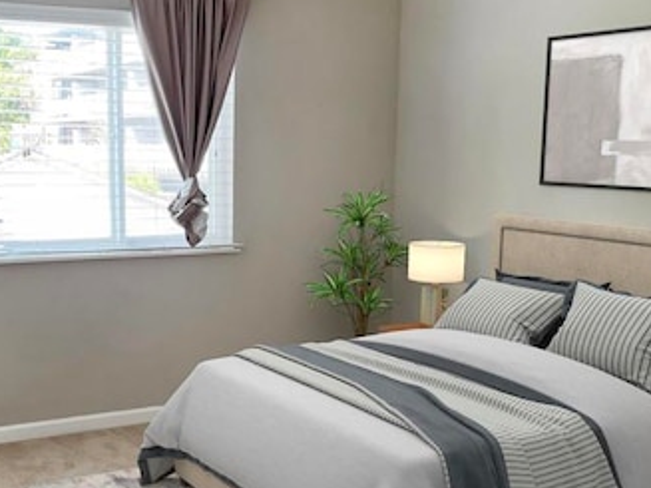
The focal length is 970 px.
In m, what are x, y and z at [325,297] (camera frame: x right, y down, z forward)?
(0.00, 0.32, 5.73)

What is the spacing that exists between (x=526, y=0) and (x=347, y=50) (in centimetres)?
108

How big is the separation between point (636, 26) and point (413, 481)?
2520 millimetres

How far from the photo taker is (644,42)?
443 centimetres

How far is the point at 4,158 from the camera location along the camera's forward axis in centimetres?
473

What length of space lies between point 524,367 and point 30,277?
250 centimetres

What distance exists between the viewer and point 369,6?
18.7 ft

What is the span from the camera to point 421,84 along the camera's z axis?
5697mm

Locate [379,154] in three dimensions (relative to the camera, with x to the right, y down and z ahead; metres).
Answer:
(0.31, -0.53, 5.84)

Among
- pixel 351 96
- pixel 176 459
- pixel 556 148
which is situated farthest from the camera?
pixel 351 96

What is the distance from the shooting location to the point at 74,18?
483cm

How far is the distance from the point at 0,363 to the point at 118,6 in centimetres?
189

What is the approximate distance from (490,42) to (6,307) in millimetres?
2830

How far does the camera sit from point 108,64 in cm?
499

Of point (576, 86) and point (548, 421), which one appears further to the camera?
point (576, 86)

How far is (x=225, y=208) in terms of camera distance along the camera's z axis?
540cm

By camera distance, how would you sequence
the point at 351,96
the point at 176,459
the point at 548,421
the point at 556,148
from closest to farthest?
the point at 548,421
the point at 176,459
the point at 556,148
the point at 351,96

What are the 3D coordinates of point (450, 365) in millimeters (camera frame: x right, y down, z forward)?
(489, 479, 3863)

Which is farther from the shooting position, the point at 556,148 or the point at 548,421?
the point at 556,148

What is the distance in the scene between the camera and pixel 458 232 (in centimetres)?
545

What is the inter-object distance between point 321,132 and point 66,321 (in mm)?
1803

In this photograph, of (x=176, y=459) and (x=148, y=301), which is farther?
(x=148, y=301)

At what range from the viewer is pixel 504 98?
5.14 metres
